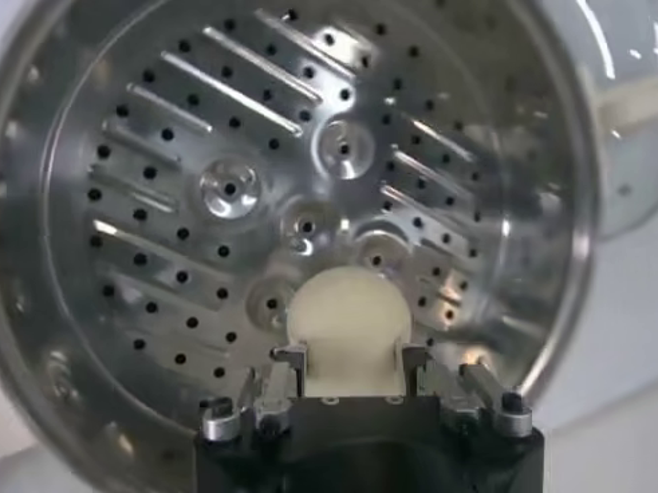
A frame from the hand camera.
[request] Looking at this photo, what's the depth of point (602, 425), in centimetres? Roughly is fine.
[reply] 56 centimetres
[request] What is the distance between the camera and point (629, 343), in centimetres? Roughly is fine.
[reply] 56 centimetres
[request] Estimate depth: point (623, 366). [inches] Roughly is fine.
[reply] 22 inches
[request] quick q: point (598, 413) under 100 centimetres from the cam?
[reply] Yes
